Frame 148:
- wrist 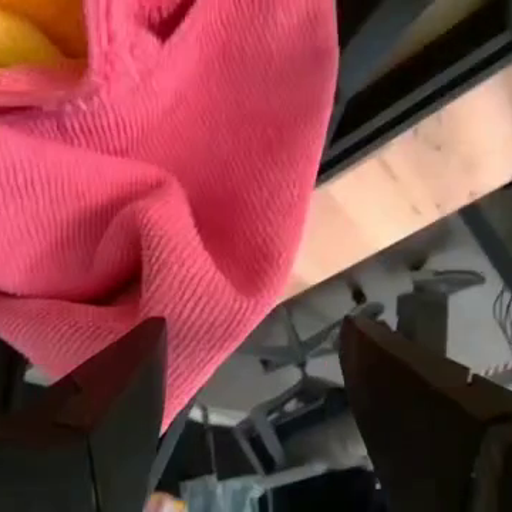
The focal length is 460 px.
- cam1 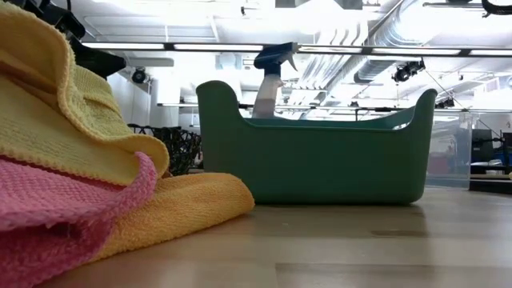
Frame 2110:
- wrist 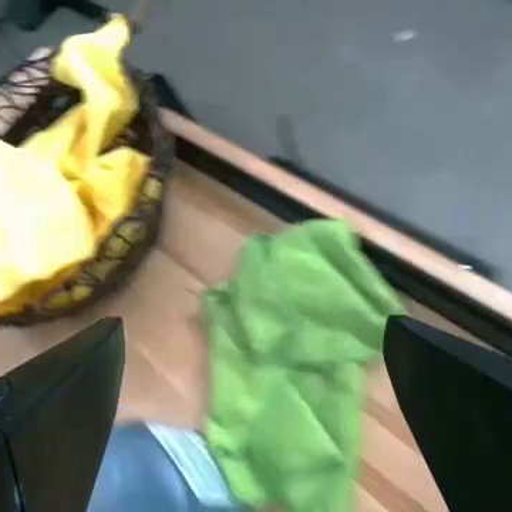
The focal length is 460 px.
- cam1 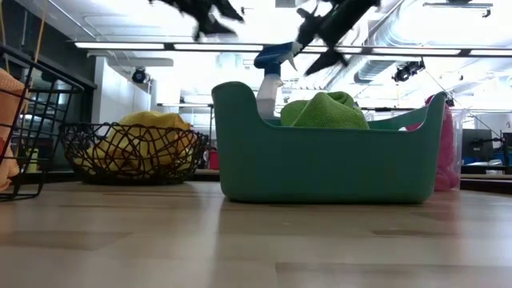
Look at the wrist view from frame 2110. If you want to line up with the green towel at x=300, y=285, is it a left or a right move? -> It's right for the green towel at x=300, y=285.
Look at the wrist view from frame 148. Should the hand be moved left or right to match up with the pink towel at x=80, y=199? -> Pretty sure it's left.
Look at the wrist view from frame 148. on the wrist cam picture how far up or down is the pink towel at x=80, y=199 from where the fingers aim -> The pink towel at x=80, y=199 is 0.9 inches up.
